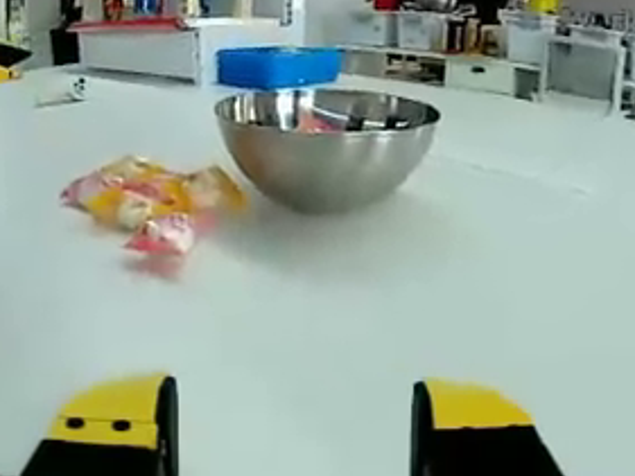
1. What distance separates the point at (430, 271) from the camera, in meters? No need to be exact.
0.34 m.
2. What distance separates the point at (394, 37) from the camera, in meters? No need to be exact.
2.73 m.
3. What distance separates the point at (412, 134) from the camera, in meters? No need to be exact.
0.34 m.
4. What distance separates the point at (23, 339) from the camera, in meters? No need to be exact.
0.24 m.
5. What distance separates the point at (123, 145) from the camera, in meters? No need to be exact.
0.61 m.
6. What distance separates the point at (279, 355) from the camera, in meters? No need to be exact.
0.25 m.
